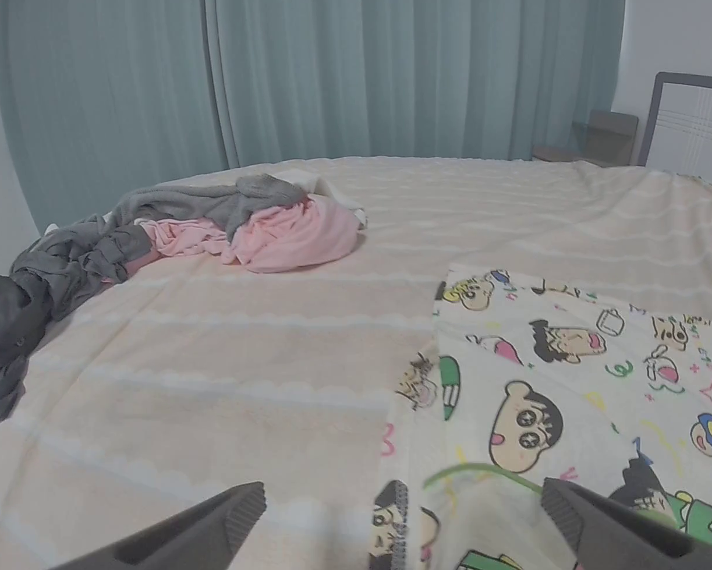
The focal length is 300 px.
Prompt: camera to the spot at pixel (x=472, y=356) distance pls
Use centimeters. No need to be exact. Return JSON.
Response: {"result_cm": 18}

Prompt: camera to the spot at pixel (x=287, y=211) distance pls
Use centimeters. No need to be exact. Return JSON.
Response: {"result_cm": 36}

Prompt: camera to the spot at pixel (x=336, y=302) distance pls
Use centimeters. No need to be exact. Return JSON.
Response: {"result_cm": 28}

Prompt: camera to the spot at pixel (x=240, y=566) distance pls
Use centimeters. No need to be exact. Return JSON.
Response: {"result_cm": 10}

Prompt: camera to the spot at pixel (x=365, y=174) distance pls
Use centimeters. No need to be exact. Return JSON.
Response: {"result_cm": 78}

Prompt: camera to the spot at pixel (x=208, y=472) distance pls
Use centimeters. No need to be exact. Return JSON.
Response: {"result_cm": 15}

